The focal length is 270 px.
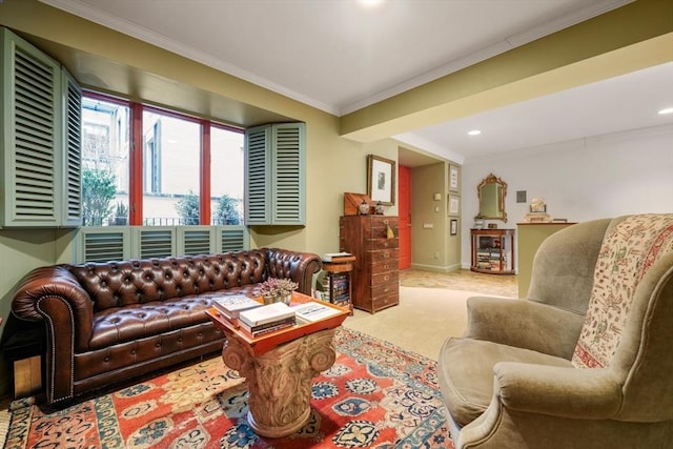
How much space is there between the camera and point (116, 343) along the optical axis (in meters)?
1.74

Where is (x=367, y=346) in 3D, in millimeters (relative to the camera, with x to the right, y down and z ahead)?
(278, 1092, 2412)

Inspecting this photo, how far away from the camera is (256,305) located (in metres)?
1.59

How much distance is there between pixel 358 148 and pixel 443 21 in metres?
2.08

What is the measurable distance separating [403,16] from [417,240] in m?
4.83

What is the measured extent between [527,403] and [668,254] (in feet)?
2.00

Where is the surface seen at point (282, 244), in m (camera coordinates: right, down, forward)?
(-0.70, 0.26, 3.50)

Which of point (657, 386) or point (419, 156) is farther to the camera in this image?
point (419, 156)

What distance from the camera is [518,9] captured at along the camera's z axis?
6.30 feet

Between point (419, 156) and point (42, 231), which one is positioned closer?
point (42, 231)

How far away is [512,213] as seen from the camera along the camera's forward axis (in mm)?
5688

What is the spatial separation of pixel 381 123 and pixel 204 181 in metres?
2.21

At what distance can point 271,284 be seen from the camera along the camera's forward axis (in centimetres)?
177

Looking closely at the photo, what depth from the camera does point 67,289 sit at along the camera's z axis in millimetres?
1581

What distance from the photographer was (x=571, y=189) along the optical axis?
5008 millimetres

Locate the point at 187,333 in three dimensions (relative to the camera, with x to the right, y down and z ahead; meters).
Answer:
(-1.11, 0.81, 2.00)

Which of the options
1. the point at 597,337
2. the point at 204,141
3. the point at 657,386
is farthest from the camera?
the point at 204,141

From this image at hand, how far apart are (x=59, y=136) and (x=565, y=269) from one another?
11.6 ft

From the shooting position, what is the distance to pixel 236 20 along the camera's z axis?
80.7 inches

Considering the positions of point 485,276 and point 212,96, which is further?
point 485,276

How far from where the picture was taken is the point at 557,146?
5109mm

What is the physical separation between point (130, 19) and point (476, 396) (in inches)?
127

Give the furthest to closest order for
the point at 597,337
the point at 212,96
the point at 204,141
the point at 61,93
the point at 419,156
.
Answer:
the point at 419,156, the point at 204,141, the point at 212,96, the point at 61,93, the point at 597,337
